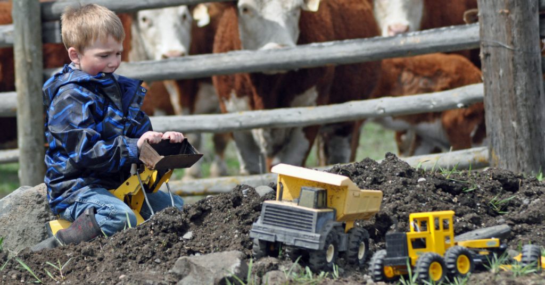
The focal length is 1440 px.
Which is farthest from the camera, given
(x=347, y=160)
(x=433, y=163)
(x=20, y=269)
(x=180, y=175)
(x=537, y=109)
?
(x=180, y=175)

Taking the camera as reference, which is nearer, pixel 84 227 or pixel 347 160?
pixel 84 227

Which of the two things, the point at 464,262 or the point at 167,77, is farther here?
the point at 167,77

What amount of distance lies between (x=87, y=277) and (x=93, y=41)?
131cm

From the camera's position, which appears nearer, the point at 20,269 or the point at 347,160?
the point at 20,269

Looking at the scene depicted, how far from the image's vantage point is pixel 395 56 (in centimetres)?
1036

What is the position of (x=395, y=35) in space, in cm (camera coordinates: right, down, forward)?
(88, -77, 1037)

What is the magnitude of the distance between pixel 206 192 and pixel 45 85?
4473 mm

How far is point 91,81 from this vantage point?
6344 mm

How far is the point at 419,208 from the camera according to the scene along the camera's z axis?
595cm

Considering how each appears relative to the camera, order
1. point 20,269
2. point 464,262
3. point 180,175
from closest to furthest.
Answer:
1. point 464,262
2. point 20,269
3. point 180,175

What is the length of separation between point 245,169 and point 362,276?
325 inches

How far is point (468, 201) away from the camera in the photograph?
6195mm

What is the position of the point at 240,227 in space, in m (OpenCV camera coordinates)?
(-0.13, 0.35, 5.84)

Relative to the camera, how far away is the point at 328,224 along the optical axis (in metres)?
4.87

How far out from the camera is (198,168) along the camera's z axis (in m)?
16.6

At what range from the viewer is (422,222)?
5.83 metres

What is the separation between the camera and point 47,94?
652 centimetres

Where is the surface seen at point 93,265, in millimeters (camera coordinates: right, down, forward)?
(-693, 478, 5609)

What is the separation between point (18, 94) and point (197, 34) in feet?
16.3

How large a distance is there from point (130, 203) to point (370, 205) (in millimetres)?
1819

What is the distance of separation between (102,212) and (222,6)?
812 cm

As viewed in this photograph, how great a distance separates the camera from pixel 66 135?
6141 millimetres
